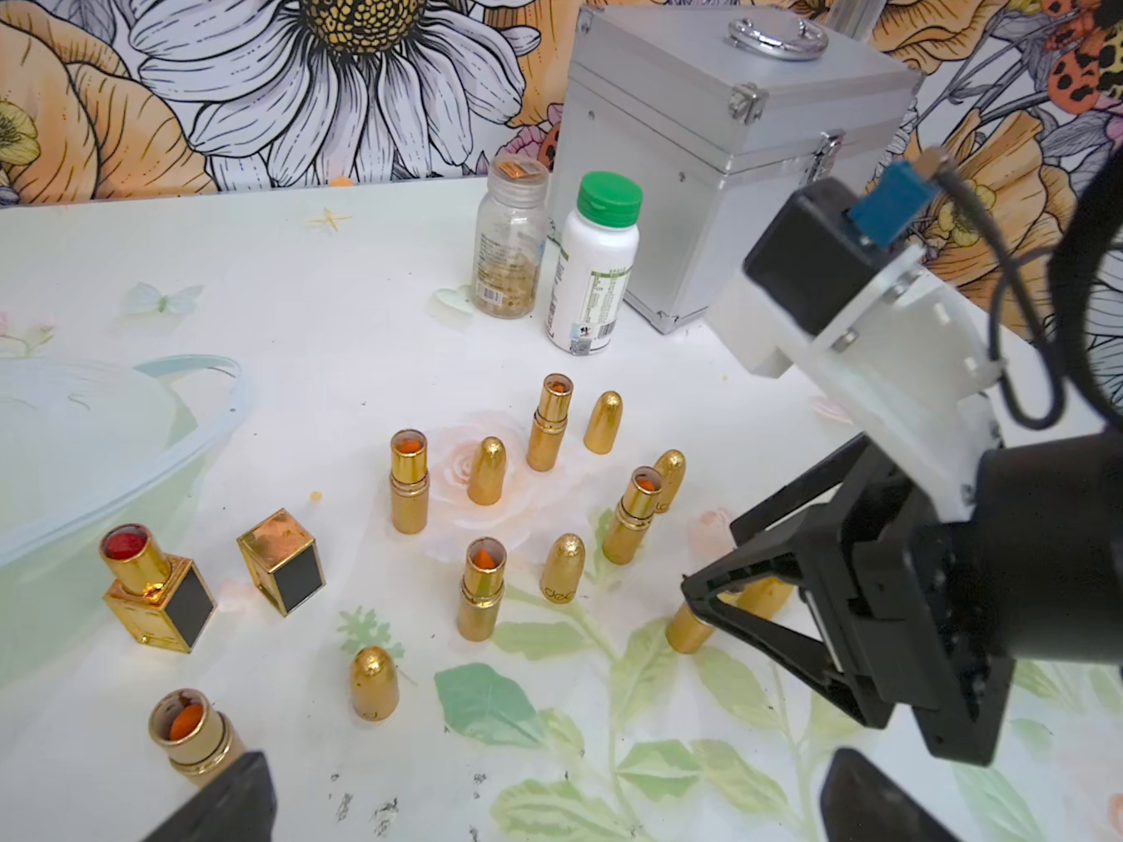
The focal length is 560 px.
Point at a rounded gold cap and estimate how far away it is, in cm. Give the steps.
Pixel: (608, 410)
Endpoints: (595, 452), (614, 390)
Span in the image = √((614 - 595)² + (452 - 390)²) = 65 px
Real span ≈ 4.0 cm
Depth = focal length × real span / span in the image = 560 × 4.0 / 65 = 34.5 cm
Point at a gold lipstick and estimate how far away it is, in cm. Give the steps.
Pixel: (158, 597)
Endpoints: (124, 626), (174, 555)
Span in the image = √((174 - 124)² + (626 - 555)²) = 87 px
Real span ≈ 3.5 cm
Depth = focal length × real span / span in the image = 560 × 3.5 / 87 = 22.5 cm
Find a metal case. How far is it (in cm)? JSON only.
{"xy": [718, 122], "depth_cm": 35.3}
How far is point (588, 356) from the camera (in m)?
0.419
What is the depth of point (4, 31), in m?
0.373
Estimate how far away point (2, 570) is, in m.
0.252
